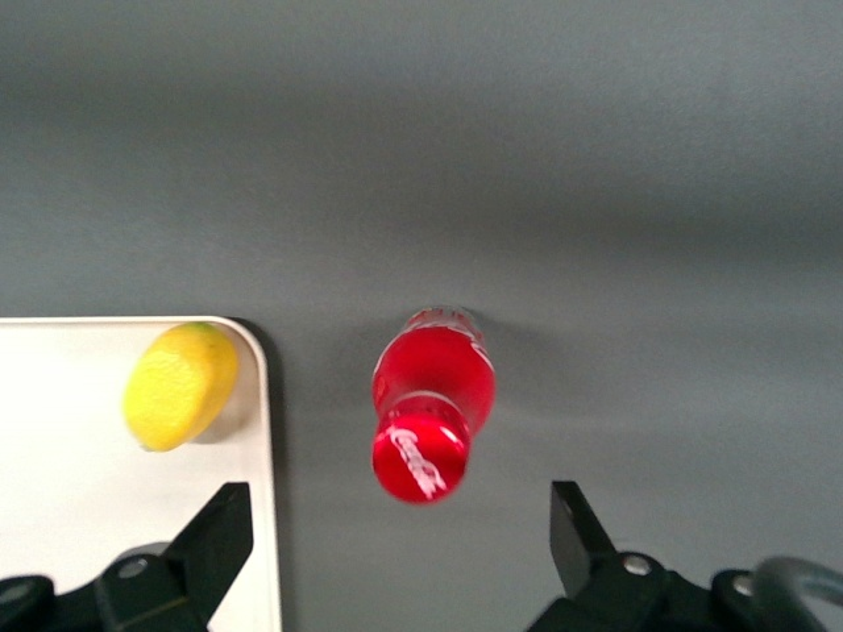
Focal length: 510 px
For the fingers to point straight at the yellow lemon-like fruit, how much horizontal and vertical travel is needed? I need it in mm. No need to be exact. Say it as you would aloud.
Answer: Left: one hundred twenty millimetres, up: three millimetres.
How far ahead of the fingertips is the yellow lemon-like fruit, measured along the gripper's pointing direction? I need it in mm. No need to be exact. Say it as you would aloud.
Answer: One hundred twelve millimetres.
